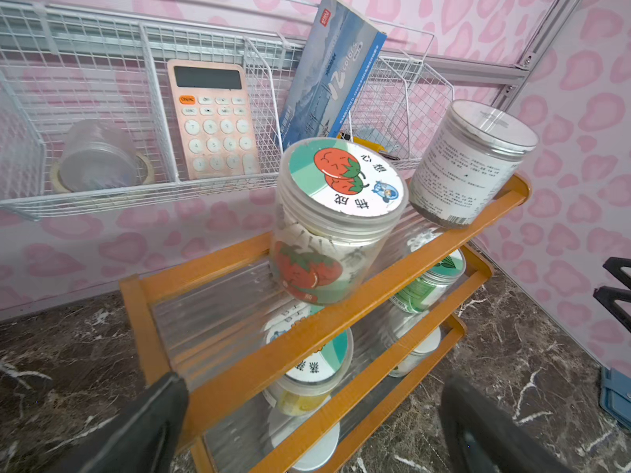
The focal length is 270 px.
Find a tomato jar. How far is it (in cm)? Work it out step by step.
Pixel: (342, 191)
Endpoints: (276, 211), (388, 234)
Span in the image = √((388 - 276)² + (234 - 211)²) = 114 px
Real span ≈ 6.9 cm
Distance from the camera = focal length · real span / span in the image = 270 · 6.9 / 114 = 16.3 cm
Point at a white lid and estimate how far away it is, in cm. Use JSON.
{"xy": [494, 127], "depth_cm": 24.3}
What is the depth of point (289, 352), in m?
0.175
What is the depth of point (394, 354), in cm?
33.3
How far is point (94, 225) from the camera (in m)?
0.421
